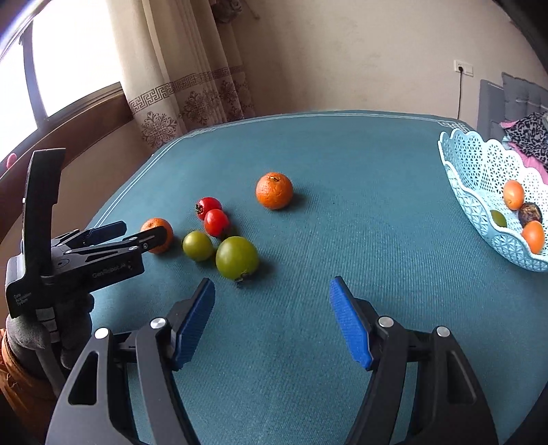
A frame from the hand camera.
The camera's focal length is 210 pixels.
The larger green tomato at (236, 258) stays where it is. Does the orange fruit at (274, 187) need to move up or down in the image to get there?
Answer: down
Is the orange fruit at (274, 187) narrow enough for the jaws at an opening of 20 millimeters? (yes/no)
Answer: no
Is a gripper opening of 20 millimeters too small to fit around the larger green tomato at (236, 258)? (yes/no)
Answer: yes
